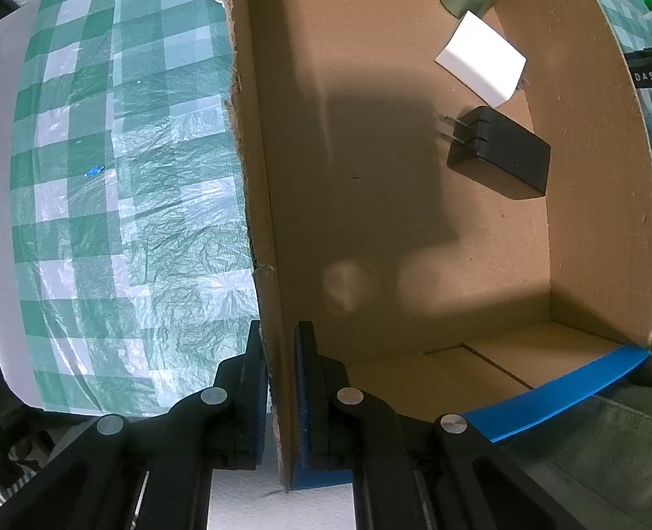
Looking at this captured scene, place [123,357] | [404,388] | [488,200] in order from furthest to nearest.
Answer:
[488,200]
[123,357]
[404,388]

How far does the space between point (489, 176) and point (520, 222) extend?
60 millimetres

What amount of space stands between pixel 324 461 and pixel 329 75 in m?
0.21

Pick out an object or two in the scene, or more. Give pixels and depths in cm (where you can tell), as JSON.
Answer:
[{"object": "white block", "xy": [482, 59], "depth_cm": 18.3}, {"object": "cardboard box", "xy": [251, 180]}, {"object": "black plug adapter", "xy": [501, 152], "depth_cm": 17.6}, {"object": "worktop", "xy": [105, 180], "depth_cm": 18.6}]

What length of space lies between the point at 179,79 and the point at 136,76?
3.5cm

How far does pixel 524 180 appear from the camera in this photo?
0.18m

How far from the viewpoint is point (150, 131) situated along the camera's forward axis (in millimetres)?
187

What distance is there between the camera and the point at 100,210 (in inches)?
7.38

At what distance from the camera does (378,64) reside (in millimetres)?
201

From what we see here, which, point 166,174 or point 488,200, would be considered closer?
point 166,174

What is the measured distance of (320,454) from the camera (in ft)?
0.23

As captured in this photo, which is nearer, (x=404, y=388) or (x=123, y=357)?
(x=404, y=388)

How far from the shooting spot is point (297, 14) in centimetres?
18.9

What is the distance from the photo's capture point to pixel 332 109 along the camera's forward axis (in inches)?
7.85

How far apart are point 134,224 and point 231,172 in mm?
73

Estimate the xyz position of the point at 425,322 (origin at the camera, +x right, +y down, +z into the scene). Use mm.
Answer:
(68, 39, 221)

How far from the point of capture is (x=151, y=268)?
19.6 cm

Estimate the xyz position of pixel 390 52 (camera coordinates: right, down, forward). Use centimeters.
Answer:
(5.0, -14.7, 20.1)
